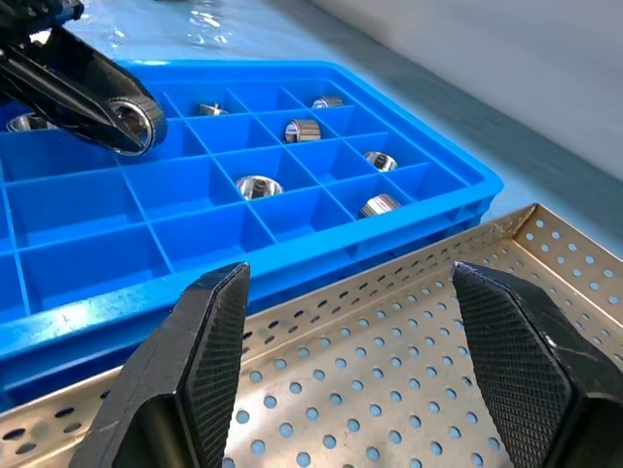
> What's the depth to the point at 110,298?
Roughly 13.9cm.
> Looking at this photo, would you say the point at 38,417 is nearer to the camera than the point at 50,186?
Yes.
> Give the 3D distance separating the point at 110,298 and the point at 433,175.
Roughly 26.2cm.
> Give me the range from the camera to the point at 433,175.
Roughly 31.8cm.
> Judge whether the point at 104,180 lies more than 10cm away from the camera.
Yes.
